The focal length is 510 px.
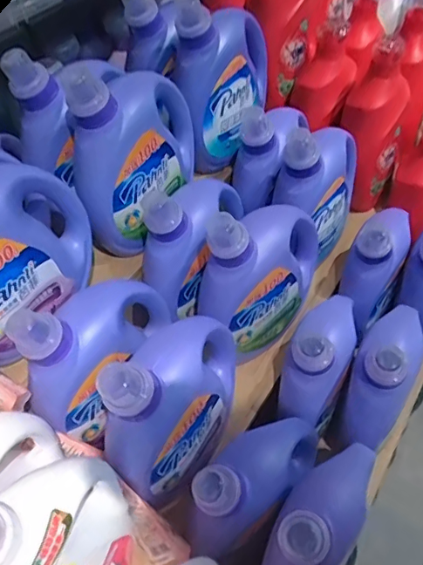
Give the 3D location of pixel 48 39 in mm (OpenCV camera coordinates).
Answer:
(-283, -422, 901)

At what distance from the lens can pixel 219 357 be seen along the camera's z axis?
0.747m

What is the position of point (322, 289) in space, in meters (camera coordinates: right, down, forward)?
(0.228, 0.016, 1.045)

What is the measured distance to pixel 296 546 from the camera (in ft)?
1.776

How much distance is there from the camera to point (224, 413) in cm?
72.0

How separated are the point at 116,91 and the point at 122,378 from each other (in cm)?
42.3

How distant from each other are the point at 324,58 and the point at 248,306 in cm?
59.8

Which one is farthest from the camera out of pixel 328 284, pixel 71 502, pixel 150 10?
pixel 328 284

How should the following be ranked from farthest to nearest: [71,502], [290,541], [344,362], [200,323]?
[344,362]
[200,323]
[290,541]
[71,502]

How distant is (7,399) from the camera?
0.600 metres

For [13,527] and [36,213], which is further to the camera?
[36,213]

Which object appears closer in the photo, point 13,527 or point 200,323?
point 13,527

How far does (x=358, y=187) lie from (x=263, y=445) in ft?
2.109

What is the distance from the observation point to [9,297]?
25.24 inches

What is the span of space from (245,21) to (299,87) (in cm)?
22.2

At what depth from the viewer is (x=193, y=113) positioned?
0.878 m

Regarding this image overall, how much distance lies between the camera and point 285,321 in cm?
85.0

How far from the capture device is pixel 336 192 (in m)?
0.913

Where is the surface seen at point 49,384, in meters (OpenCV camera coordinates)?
(-0.203, 0.127, 0.639)

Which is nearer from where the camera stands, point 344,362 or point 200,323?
point 200,323

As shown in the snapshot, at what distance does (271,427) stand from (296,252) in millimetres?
288

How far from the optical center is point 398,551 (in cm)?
148.7

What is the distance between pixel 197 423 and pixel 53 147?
1.486 feet
